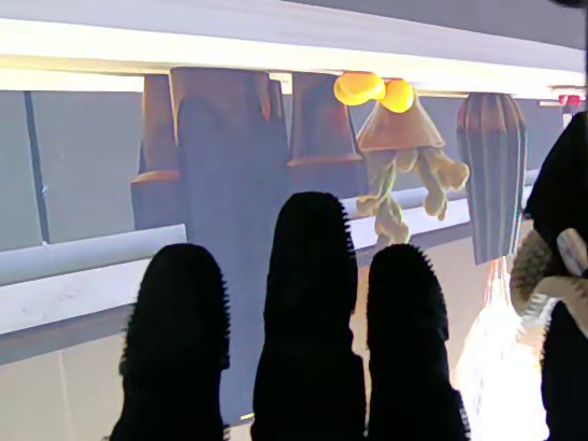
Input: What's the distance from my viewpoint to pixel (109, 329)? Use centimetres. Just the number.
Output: 39.1
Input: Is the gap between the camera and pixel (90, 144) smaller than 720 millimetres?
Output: yes
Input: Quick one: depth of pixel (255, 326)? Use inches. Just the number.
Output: 17.6
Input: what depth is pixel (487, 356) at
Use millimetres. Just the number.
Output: 657
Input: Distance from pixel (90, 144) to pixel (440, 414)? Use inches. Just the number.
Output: 12.6
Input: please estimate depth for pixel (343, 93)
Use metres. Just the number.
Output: 0.487
